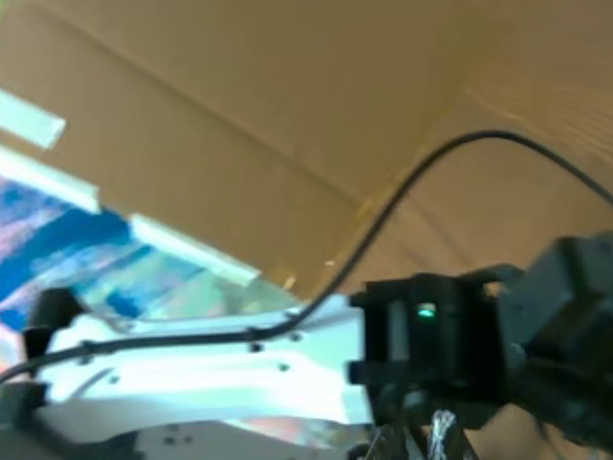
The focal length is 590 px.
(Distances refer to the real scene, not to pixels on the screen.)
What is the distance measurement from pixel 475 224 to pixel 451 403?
1.763 feet

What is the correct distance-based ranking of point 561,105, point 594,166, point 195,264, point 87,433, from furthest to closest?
point 195,264
point 561,105
point 594,166
point 87,433

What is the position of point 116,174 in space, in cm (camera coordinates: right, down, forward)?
(-28.8, -8.5, 96.9)

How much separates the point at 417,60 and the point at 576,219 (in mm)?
455

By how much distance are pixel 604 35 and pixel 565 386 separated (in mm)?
621

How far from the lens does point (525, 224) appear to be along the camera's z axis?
71.2cm

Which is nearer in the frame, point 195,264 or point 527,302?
point 527,302

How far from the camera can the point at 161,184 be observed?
3.251ft

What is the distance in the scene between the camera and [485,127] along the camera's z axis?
88.2 cm

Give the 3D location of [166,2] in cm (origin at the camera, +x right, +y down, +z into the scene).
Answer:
(-19.3, -32.2, 88.7)

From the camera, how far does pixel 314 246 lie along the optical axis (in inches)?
42.82

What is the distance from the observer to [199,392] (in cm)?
32.0

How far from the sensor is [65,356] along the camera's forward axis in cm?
33.9

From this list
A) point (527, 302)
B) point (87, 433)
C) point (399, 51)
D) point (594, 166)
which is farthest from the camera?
point (399, 51)

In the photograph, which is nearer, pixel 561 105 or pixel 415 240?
pixel 561 105

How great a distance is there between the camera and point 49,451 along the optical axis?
336mm

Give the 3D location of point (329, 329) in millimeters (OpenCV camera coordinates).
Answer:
(13, 55, 326)

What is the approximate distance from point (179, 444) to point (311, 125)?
0.665 m

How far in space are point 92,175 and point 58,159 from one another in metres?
0.050

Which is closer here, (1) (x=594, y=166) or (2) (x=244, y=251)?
(1) (x=594, y=166)

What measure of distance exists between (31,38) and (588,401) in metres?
0.854

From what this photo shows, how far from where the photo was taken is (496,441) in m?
0.595

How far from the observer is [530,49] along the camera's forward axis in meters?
0.878
